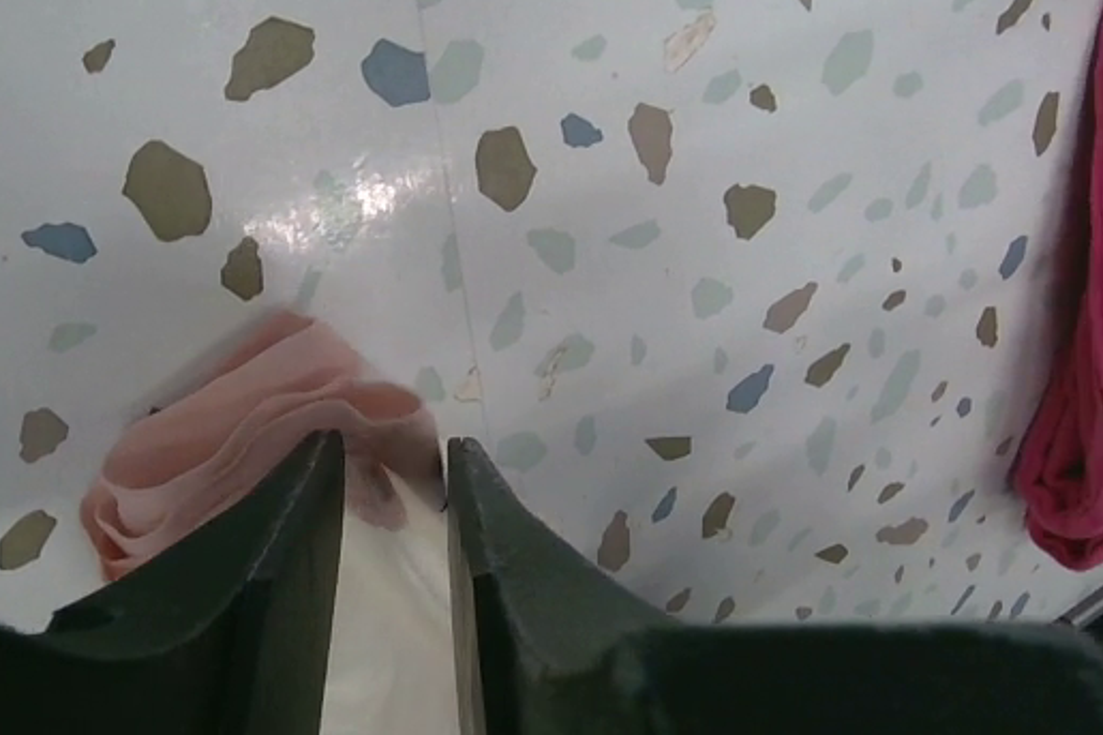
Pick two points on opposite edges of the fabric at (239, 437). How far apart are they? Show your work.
Actual span: about 6.2 cm
Edge pixels: (106, 462), (422, 405)
Apparent span = sqrt((422 - 106)^2 + (462 - 405)^2) = 321 px
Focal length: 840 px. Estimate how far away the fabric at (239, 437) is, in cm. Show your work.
Depth = focal length * actual span / apparent span = 840 * 6.2 / 321 = 16.2 cm
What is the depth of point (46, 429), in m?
0.157
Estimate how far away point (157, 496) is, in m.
0.155
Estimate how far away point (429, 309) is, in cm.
18.6
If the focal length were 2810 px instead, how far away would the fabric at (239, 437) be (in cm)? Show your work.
Depth = focal length * actual span / apparent span = 2810 * 6.2 / 321 = 54.3 cm
